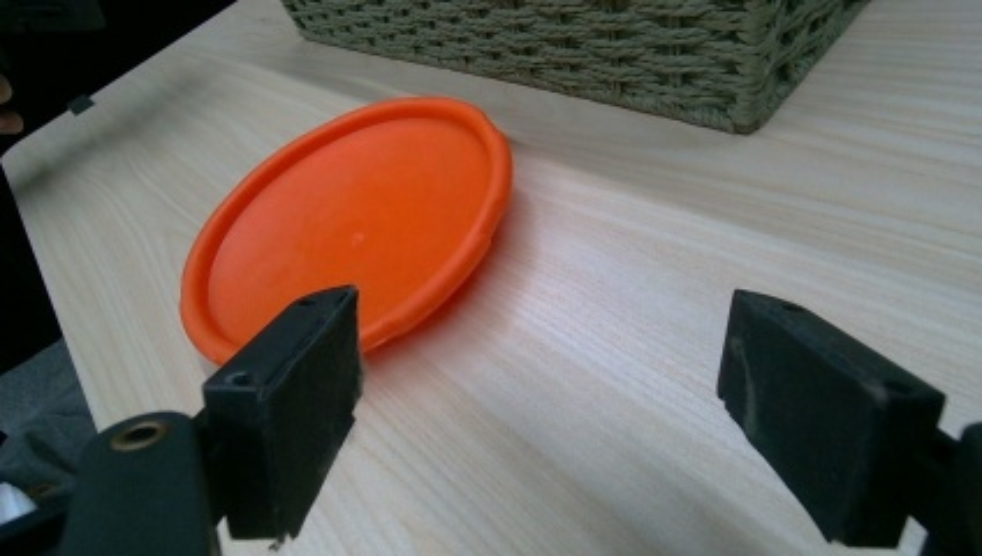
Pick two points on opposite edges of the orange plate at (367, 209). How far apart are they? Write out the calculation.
Actual size ≈ 14.7 cm
Edge pixels: (183, 319), (508, 156)
Apparent size = sqrt((508 - 183)^2 + (319 - 156)^2) = 364 px
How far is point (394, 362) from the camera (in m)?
0.18
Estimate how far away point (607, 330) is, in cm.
16.2
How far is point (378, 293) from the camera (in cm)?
20.1
